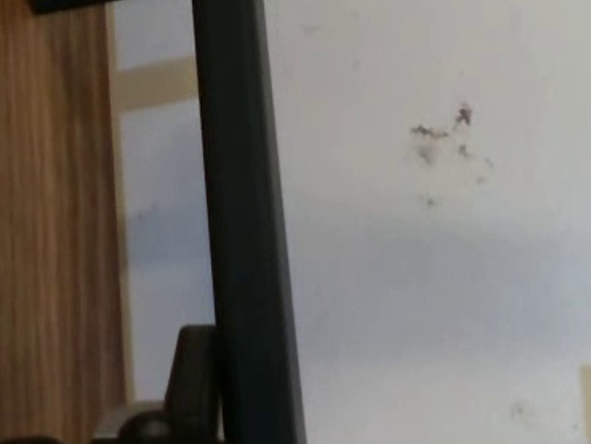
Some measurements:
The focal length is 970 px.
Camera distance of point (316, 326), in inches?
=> It's about 10.4 in away.
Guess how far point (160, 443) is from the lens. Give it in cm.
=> 12.5 cm.
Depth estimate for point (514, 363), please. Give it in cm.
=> That's 25.1 cm.
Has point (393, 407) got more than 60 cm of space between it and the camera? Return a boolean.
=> False
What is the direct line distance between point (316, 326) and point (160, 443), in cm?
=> Estimated: 14.1 cm.
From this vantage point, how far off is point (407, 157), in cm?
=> That's 26.9 cm.
